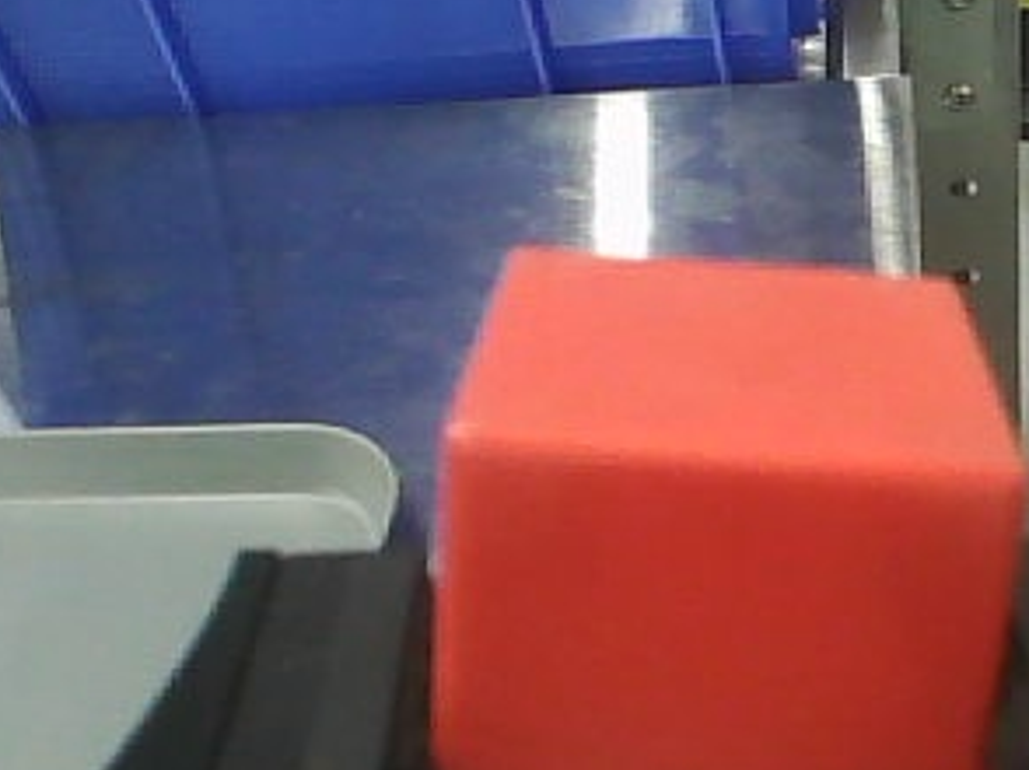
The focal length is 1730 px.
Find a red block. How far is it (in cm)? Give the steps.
Pixel: (729, 533)
Endpoints: (439, 578), (1004, 621)
Size in pixels = √((1004 - 439)² + (621 - 578)²) = 567 px
True size ≈ 3.2 cm
Distance from the camera = focal length · true size / size in pixels = 1730 · 3.2 / 567 = 9.8 cm
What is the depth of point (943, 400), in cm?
10.0
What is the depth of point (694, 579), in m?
0.095
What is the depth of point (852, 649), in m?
0.098
